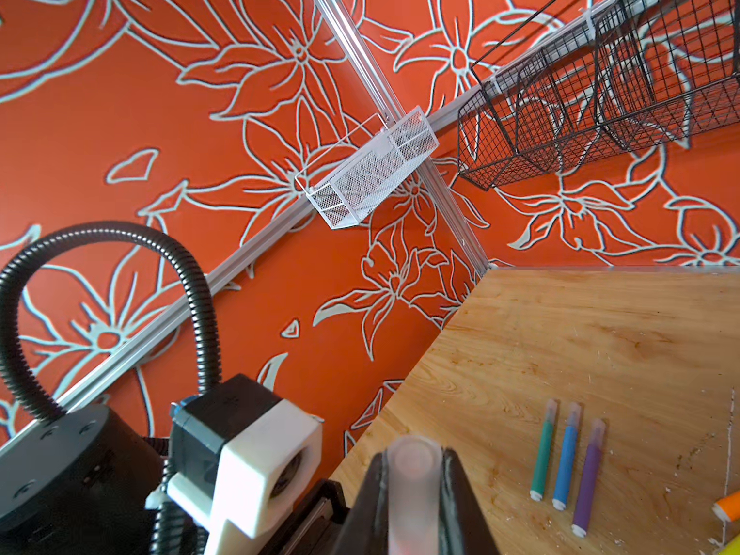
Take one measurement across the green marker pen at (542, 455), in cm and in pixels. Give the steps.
Actual size ~ 13.3 cm
Edges: (535, 500), (552, 400)
Apparent size = sqrt((552 - 535)**2 + (500 - 400)**2) = 101 px
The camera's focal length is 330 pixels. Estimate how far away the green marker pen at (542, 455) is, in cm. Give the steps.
Distance = focal length * actual size / apparent size = 330 * 13.3 / 101 = 43.5 cm
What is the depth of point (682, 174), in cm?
48.4
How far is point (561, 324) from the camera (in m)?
0.613
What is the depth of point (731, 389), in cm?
38.3
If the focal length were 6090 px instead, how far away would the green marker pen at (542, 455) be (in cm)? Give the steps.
Distance = focal length * actual size / apparent size = 6090 * 13.3 / 101 = 802.0 cm
